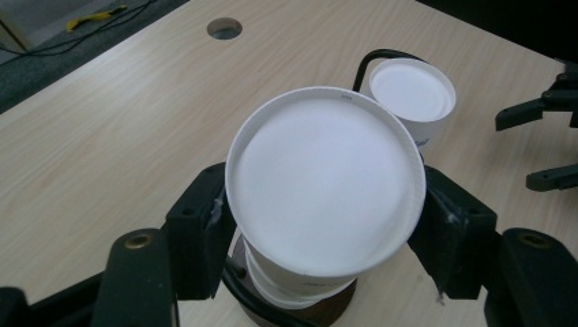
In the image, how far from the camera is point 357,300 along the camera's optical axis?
24.8 centimetres

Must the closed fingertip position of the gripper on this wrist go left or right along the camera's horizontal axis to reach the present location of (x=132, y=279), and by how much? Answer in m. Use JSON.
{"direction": "left", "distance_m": 0.040}

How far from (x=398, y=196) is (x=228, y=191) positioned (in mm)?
45

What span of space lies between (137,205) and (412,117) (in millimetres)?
251

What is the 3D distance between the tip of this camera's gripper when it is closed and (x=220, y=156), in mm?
215

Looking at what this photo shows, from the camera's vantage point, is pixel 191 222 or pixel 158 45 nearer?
pixel 191 222

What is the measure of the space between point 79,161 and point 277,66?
25.0cm

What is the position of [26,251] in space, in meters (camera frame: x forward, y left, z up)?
(0.253, 0.226, -0.077)

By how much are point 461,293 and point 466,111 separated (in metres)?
0.354

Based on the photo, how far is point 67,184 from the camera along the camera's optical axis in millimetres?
286

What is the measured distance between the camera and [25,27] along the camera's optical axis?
1.277m

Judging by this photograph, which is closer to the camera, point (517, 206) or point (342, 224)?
point (342, 224)

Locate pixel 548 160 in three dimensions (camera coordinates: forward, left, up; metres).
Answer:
(0.334, -0.298, 0.003)

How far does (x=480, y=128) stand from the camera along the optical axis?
351 mm

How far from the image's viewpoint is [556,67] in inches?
16.34

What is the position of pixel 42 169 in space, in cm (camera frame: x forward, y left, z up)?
(29.2, 24.5, -0.7)

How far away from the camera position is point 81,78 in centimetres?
35.6

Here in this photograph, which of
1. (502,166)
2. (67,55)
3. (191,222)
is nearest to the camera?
(191,222)

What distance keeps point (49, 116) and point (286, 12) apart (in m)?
0.337

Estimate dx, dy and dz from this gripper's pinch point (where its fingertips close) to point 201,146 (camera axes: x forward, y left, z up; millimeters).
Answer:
(203, 103, 24)

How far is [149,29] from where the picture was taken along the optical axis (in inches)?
16.06

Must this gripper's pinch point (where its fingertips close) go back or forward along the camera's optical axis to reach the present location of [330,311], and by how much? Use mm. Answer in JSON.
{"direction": "forward", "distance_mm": 121}

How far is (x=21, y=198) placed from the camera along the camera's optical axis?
27.6 cm

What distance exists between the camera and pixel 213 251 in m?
0.076

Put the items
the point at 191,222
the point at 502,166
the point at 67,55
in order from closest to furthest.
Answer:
the point at 191,222, the point at 502,166, the point at 67,55

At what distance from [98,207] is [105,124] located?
0.100 meters

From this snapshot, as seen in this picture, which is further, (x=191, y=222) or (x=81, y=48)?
(x=81, y=48)
